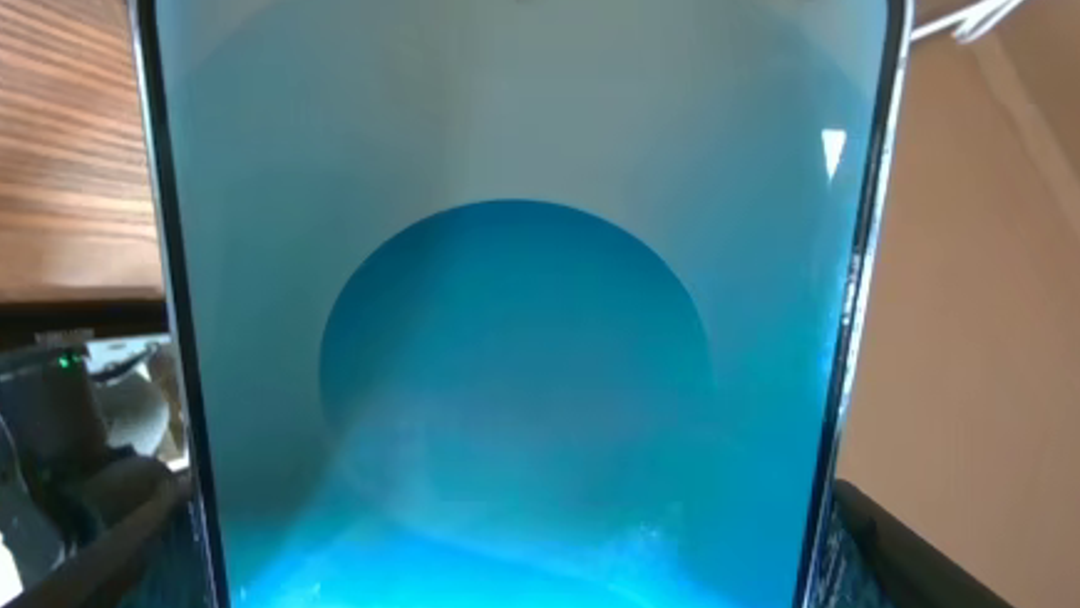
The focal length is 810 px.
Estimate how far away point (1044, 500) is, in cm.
79.3
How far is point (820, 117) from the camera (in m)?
0.074
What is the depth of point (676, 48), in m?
0.073
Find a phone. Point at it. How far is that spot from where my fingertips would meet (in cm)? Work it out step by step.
Where the fingertips would meet: at (513, 520), depth ~ 9.5 cm
Phone: at (522, 120), depth ~ 7.5 cm
Ahead = object depth - fingertip depth = 7.5 - 9.5 = -2.0 cm
Right of the fingertips ~ 0.1 cm
Down from the fingertips ~ -4.4 cm
Distance = sqrt(ahead**2 + right**2 + down**2) = sqrt((-2.0)**2 + 0.1**2 + (-4.4)**2) = 4.8 cm
